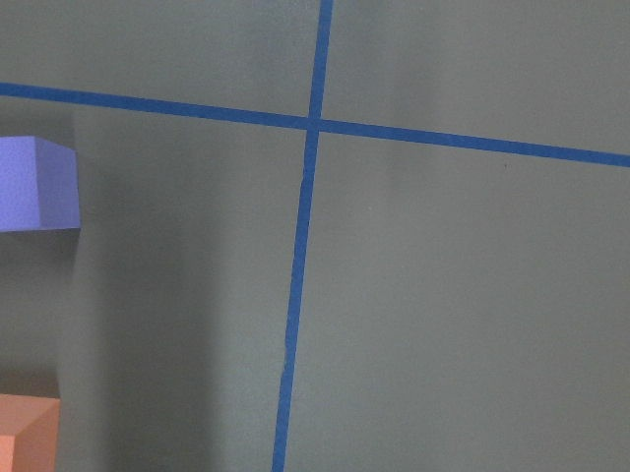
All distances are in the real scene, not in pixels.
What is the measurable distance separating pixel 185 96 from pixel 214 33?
0.182 ft

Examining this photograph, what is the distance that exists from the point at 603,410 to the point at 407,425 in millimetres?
178

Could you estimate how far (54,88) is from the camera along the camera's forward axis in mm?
355

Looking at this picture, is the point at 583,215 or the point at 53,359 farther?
the point at 583,215

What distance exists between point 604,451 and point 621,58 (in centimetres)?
34.6

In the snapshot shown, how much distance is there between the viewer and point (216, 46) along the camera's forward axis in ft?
1.20

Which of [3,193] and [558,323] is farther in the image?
[558,323]

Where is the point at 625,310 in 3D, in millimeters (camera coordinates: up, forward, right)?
(-67, 398, 273)

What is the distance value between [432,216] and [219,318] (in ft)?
0.64

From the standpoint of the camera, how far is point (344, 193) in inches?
14.78

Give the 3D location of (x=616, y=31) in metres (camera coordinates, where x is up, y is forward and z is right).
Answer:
(0.175, 0.390, 0.261)

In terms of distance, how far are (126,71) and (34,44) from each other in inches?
2.85

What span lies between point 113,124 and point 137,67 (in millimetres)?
49

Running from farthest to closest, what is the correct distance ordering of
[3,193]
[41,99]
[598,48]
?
1. [598,48]
2. [41,99]
3. [3,193]

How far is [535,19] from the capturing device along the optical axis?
1.260 feet

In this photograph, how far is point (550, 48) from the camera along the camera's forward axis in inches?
15.19

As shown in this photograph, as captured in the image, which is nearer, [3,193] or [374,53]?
[3,193]

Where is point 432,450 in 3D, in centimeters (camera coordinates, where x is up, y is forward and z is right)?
(-18.5, 38.7, 10.0)

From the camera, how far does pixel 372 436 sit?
383mm

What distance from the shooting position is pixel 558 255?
391mm

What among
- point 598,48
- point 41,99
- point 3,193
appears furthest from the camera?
point 598,48

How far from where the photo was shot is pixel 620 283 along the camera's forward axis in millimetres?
397

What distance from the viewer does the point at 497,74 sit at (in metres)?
0.38
